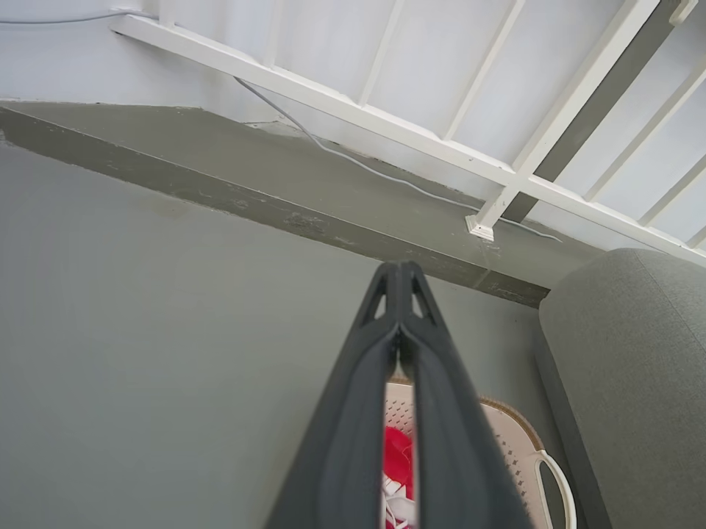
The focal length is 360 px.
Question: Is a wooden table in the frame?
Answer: nope

Question: Can the camera see the basket right now?
Answer: yep

Question: How much distance separates the camera from the point at 522,159?
Answer: About 777 mm from the camera.

